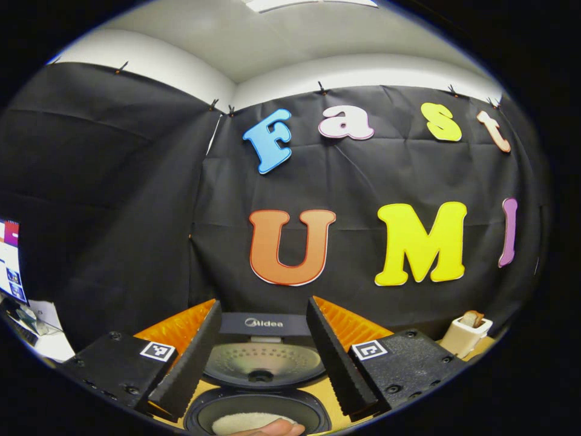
pixel (326, 78) z distance from camera ... 85.4 cm.
far object pixel (183, 151) vs pixel (164, 316) ... Pixel (183, 151).
farthest of pixel (175, 212) and pixel (418, 247) ... Pixel (175, 212).
depth order pixel (271, 97) vs pixel (143, 154) - farther ... Pixel (271, 97).
